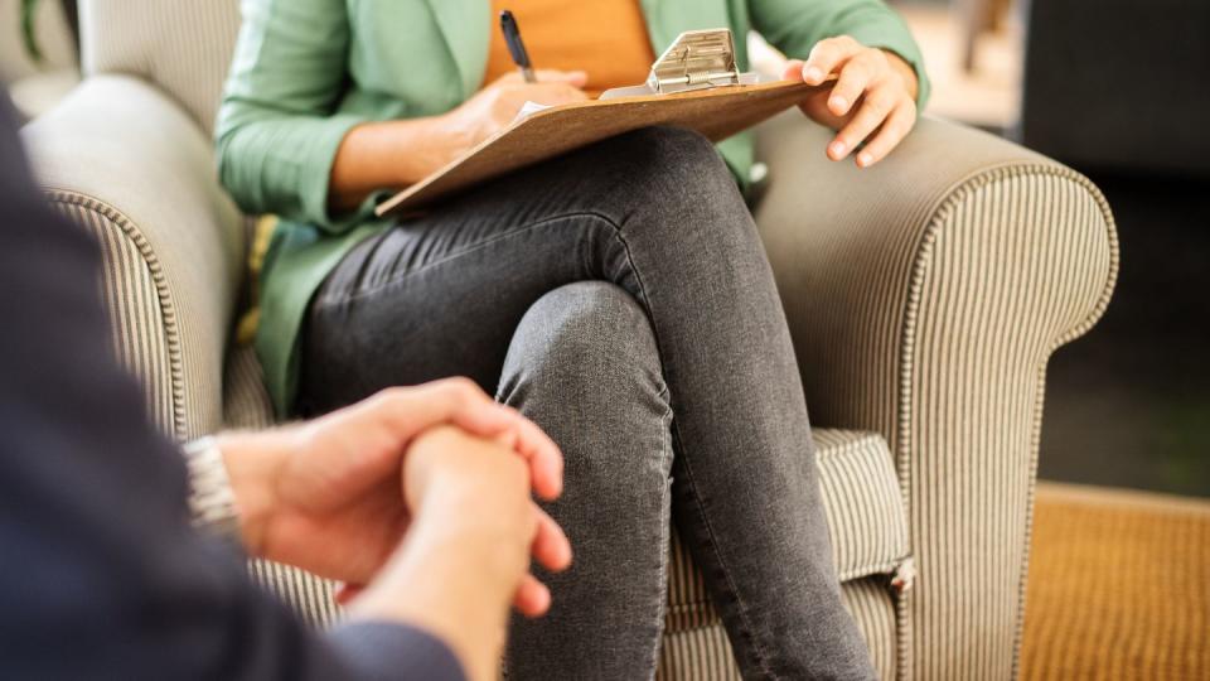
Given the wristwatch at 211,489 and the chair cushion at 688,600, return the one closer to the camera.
wristwatch

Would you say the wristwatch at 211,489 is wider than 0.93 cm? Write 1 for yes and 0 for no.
1

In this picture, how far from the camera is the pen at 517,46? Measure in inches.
56.9

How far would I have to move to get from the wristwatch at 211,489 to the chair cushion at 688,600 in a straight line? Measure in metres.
0.438

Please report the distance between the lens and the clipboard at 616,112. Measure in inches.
47.0

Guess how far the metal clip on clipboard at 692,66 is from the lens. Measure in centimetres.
128.0

